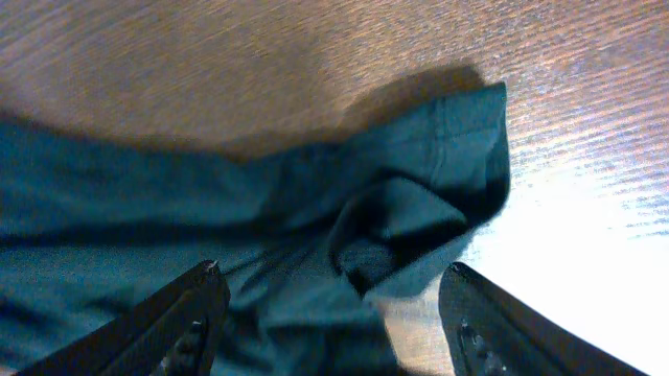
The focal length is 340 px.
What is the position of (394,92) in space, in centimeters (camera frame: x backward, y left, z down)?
(-13.7, -2.6, -3.8)

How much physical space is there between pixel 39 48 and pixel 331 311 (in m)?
0.188

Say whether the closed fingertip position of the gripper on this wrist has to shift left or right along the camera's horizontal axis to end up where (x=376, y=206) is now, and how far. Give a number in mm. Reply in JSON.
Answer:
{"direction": "right", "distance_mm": 19}

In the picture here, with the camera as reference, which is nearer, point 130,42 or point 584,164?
point 584,164

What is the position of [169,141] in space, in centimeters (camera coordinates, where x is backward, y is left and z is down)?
(-15.9, 7.6, -2.1)

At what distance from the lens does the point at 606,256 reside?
0.443 feet

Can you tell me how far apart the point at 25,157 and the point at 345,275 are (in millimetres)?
175

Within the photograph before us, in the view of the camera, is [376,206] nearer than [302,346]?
Yes

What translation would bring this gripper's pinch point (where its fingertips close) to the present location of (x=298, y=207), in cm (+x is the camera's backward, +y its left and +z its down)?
(-5.9, 1.5, -2.5)

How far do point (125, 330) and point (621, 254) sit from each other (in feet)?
0.557

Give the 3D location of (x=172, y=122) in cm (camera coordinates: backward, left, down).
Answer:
(-15.7, 7.4, -3.0)

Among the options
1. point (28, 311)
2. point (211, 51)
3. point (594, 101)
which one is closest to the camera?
point (594, 101)

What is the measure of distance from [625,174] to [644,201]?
1.3 cm

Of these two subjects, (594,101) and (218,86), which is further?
(218,86)

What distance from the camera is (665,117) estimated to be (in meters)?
0.122

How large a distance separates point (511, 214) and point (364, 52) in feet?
0.292

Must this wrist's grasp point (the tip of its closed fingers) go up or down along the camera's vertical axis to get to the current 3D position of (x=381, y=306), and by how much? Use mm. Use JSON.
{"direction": "down", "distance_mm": 21}

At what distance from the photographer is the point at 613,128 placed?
126 millimetres

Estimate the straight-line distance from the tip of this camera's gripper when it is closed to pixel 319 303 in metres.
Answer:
0.066

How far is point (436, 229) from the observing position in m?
0.140

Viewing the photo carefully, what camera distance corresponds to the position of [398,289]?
14.6cm

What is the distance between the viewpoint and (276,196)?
0.155 m

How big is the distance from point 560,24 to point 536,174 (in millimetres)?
56

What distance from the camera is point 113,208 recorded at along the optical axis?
0.171 metres

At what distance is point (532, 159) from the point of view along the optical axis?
0.133 meters

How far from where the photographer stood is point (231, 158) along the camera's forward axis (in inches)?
6.10

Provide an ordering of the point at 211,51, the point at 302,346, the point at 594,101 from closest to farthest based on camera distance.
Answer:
the point at 594,101
the point at 211,51
the point at 302,346
